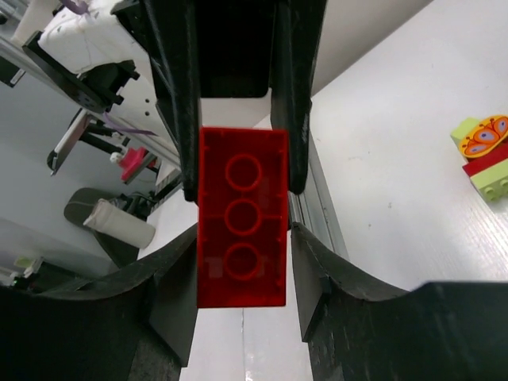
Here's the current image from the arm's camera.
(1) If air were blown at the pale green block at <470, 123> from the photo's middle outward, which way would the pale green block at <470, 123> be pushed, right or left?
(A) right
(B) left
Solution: (A) right
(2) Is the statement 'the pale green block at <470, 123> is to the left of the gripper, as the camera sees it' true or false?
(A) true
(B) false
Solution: (B) false
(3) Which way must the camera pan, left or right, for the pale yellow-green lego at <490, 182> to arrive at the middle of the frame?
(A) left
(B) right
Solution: (B) right
